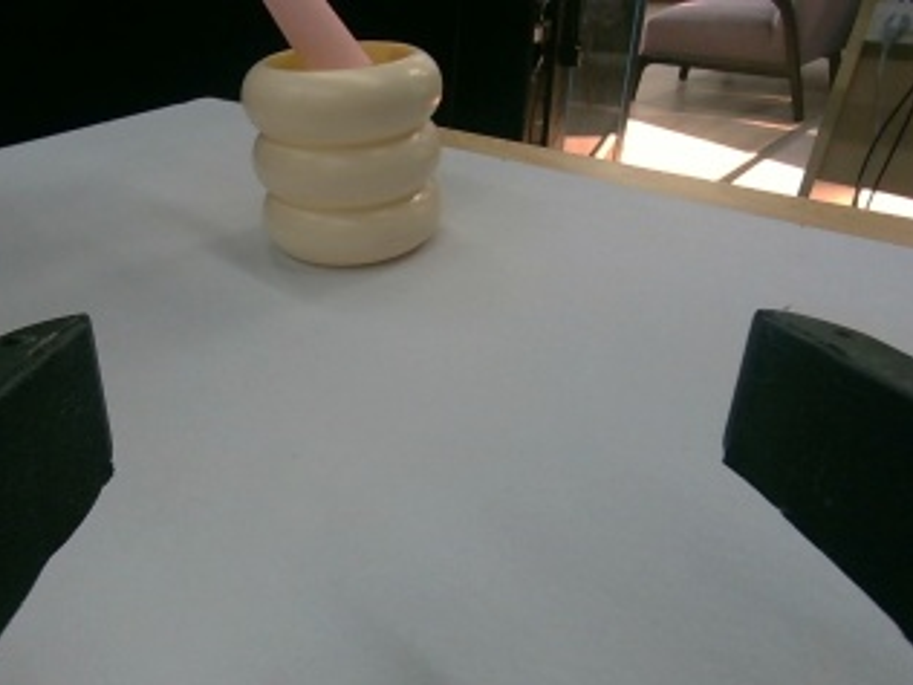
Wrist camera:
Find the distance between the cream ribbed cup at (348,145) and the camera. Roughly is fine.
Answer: 0.30 meters
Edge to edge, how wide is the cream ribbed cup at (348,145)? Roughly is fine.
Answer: 0.09 meters
